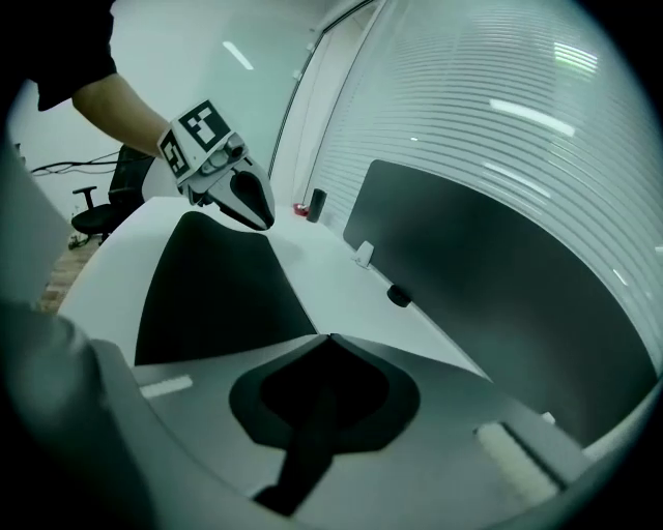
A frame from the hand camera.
**Give me the direct distance from the mat at (206, 290) to the spot at (252, 295). Reply in plain English.**
The distance is about 6.2cm.

**Depth check: which is nearer the camera, the spot at (406, 164) or the spot at (252, 295)? Reply in plain English.**
I'd say the spot at (252, 295).

**Of the spot at (435, 213) and the spot at (290, 307), which one is farther from the camera? Reply in plain English.**
The spot at (435, 213) is more distant.

**For this photo, is the spot at (257, 320) or the spot at (235, 224) closer to the camera? Reply in plain English.**
It's the spot at (257, 320).

**How far away does the mat at (206, 290) sit from the point where this was shot? Reply in plain English.**
Estimated at 17.2cm.

**Can you tell how far the spot at (228, 252) is from the camera? Reply in plain English.**
I'd say 25.1cm.

